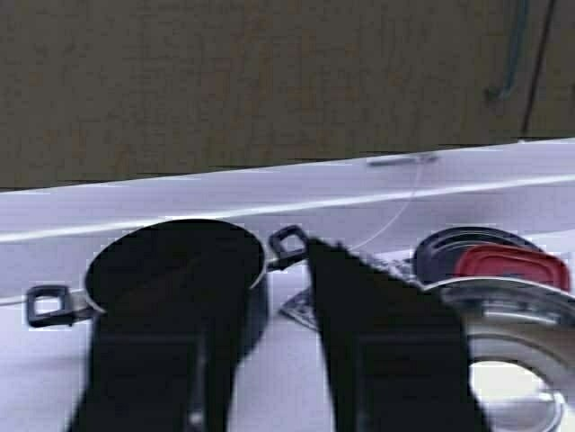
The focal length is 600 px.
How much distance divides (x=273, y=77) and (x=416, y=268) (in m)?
0.439

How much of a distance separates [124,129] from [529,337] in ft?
1.675

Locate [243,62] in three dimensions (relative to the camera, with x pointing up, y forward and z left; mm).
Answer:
(118, 411, 31)

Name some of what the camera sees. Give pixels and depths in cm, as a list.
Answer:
- black pot (170, 261): 79.7 cm
- bowl (526, 315): 68.9 cm

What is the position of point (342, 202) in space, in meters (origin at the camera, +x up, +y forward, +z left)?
(0.042, 0.829, -0.076)

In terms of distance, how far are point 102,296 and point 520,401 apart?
19.10 inches

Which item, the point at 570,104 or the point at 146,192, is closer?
the point at 570,104

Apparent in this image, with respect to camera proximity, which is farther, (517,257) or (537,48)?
(517,257)

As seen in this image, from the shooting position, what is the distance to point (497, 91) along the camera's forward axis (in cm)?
45.0

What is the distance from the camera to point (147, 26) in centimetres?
38.9

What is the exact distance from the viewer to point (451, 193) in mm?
850

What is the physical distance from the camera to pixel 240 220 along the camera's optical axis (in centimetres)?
81.5

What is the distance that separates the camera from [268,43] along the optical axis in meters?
0.407

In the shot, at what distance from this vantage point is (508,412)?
1.954ft

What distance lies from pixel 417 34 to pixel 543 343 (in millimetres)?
419

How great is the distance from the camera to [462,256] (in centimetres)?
80.7

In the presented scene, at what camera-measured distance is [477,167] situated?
85.4 centimetres

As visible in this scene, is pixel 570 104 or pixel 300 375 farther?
pixel 300 375
